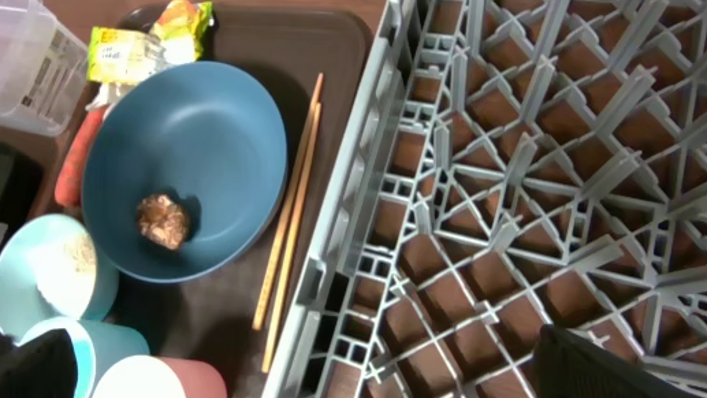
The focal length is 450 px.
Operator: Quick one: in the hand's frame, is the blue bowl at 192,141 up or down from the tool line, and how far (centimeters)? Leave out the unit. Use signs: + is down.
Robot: 5.7
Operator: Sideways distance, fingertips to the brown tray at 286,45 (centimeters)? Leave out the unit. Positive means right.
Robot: -2.4
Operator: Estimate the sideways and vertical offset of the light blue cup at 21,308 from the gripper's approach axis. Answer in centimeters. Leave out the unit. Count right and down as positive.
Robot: (-27.9, 19.9)
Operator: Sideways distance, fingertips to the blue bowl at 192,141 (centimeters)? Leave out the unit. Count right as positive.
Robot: -11.7
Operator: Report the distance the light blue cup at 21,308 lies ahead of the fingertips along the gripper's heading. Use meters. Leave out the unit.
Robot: 0.272
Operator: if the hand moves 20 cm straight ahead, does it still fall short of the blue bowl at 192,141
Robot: Yes
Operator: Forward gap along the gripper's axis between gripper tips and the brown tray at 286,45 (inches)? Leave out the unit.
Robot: 15.7
